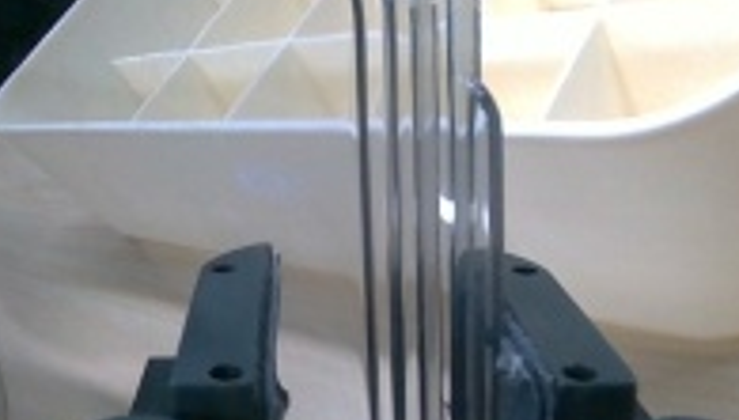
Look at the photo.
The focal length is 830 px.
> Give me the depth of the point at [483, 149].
approx. 87 mm
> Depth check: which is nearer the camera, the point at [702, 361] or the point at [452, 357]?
the point at [452, 357]
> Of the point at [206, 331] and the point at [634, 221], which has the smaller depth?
the point at [206, 331]
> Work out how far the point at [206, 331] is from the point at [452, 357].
approx. 26 mm
